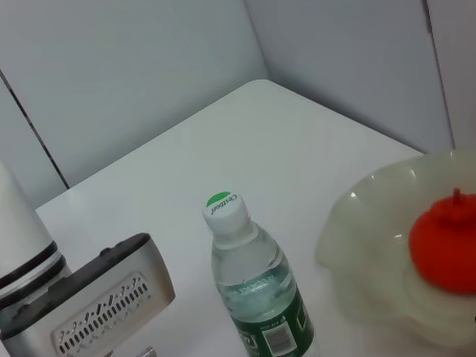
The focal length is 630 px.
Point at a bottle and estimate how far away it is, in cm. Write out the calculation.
Pixel: (251, 284)
Edges: (221, 297), (290, 268)
Size in the image = sqrt((290 - 221)^2 + (297 - 268)^2) = 75 px
Physical size ≈ 5.8 cm
Distance = focal length * physical size / size in the image = 630 * 5.8 / 75 = 48.7 cm
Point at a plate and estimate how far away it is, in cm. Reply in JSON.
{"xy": [364, 252], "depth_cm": 58.8}
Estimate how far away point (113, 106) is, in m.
0.93
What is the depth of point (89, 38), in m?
0.88
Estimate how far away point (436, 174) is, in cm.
60.3
